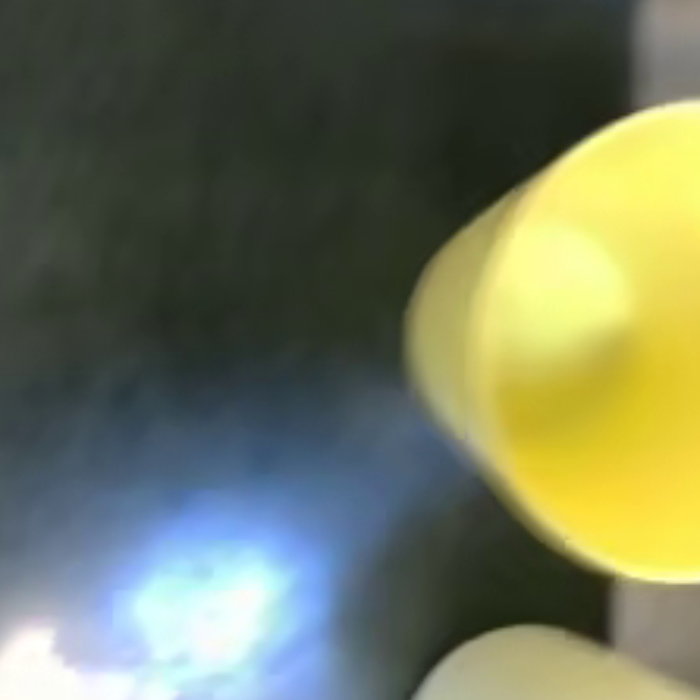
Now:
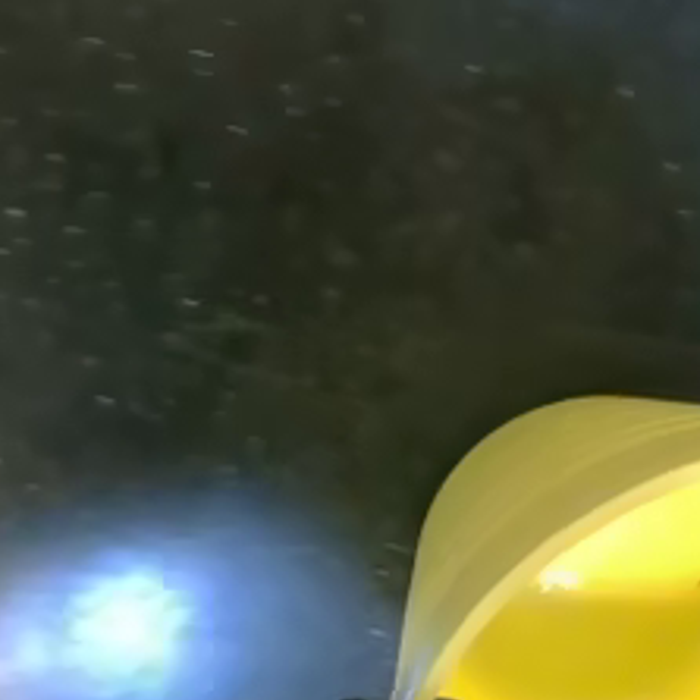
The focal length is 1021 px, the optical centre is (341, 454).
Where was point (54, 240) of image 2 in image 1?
[26, 14]
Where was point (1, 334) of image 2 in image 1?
out of view
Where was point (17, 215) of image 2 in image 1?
out of view
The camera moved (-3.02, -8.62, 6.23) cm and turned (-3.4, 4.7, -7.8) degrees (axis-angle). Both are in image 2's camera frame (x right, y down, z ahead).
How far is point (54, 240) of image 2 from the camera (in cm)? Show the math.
Match in image 1: (26, 14)
Lens distortion: small
With the camera's turn undone = (26, 14) rotated by (3.4, -4.7, 7.8) degrees = (-8, -120)
Shift in y = -120 - 240 = -360 px
Pixels from centre = -120 - 454 = -574 px
Depth = (focal length × move down - pixels from centre × move ahead) / shift = (1021 × (-8.62) - (-574) × 6.23) / (-360) = (-8801.02 - (-3576.02)) / (-360) = -5225 / (-360) = 14.5 cm
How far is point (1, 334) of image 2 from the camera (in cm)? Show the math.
Match in image 1: out of view, so can't triangulate
Depth ≈ 14.2 cm
